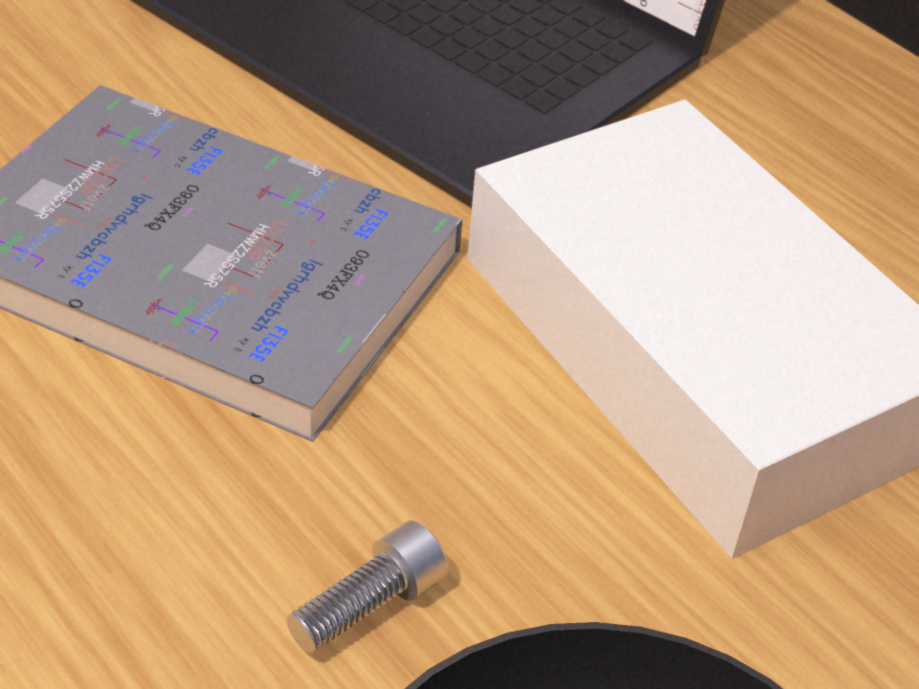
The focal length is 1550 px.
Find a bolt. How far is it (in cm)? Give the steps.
Pixel: (372, 585)
Edges: (293, 638), (439, 541)
Apparent size = √((439 − 293)² + (638 − 541)²) = 175 px
Real size ≈ 7.6 cm
Depth = focal length × real size / apparent size = 1550 × 7.6 / 175 = 67.3 cm
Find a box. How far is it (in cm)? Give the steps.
Pixel: (706, 319)
Edges: (566, 139), (874, 487)
Apparent size = √((874 − 566)² + (487 − 139)²) = 465 px
Real size ≈ 24.3 cm
Depth = focal length × real size / apparent size = 1550 × 24.3 / 465 = 81.0 cm
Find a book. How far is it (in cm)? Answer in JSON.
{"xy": [212, 257], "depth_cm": 81.0}
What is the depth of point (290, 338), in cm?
77.1
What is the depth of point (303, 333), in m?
0.77
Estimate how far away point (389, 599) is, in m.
0.68
